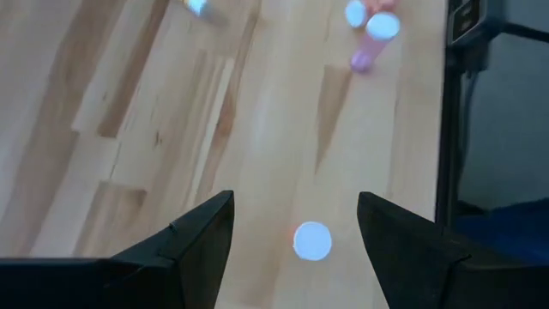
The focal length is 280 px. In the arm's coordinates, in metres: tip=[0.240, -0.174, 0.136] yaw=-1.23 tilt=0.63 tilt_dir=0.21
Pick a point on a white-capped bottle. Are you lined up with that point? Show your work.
White-capped bottle: pixel (312, 240)
Going straight down, the gripper lands at: (272, 222)
Error right in the picture ~ 0.022 m
Error up in the picture ~ -0.015 m
Picture right, in the arm's axes = (cos(yaw), sin(yaw)) = (cos(-1.23), sin(-1.23)) = (0.334, -0.942)
Picture up, in the arm's axes = (-sin(yaw), cos(yaw)) = (0.942, 0.334)
Move = error right * picture right + error up * picture up = 0.022 * (0.334, -0.942) + (-0.015) * (0.942, 0.334) = (-0.007, -0.026) m
Target = tip + move = (0.240, -0.174) + (-0.007, -0.026) = (0.233, -0.200) m
Distance to move = sqrt((-0.007)**2 + (-0.026)**2) = 0.027 m
Lined up (within 0.02 m)? 0.027 >= 0.02, so no
